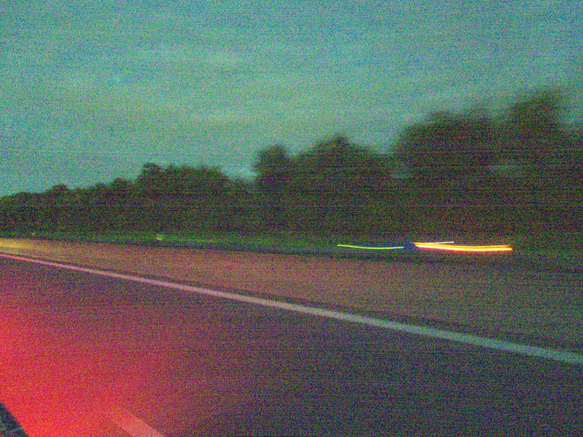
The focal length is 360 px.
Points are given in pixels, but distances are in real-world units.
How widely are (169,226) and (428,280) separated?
49.5 metres

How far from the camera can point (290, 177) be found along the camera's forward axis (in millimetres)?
40503

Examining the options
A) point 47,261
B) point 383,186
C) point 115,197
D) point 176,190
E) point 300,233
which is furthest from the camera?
point 115,197

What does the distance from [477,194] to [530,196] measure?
3148mm

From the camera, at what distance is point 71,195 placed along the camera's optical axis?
75102mm

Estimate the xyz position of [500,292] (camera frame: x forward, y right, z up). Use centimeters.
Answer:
(491, 274, -94)

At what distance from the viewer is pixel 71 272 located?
11.0m

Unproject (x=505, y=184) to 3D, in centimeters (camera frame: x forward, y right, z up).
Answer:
(2808, 1607, 253)

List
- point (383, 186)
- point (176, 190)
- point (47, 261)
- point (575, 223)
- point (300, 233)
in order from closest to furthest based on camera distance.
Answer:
point (47, 261) < point (575, 223) < point (383, 186) < point (300, 233) < point (176, 190)

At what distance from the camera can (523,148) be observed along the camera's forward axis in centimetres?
2628

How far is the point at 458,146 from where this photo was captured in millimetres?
28014

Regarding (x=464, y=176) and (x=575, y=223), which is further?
(x=464, y=176)

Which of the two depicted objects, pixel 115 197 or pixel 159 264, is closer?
pixel 159 264

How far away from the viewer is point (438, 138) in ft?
92.9

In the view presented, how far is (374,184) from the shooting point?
111 feet

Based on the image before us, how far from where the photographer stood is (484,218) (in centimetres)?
2677

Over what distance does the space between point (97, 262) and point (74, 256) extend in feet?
7.27

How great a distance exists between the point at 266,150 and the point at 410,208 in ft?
56.7

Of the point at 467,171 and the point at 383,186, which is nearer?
the point at 467,171

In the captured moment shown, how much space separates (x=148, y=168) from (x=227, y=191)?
823 inches

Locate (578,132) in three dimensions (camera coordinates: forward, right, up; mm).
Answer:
(25243, 19163, 5639)

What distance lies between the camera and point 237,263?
8.07m

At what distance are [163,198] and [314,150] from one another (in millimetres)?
27035
